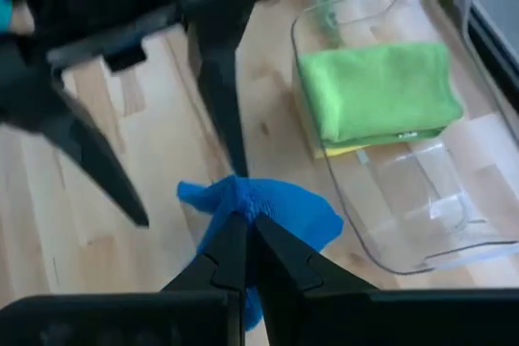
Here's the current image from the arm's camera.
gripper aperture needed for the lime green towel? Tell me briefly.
Around 10.3 cm, I'd say.
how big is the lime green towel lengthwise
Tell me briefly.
About 14.5 cm, I think.
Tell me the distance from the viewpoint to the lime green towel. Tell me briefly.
About 32.2 cm.
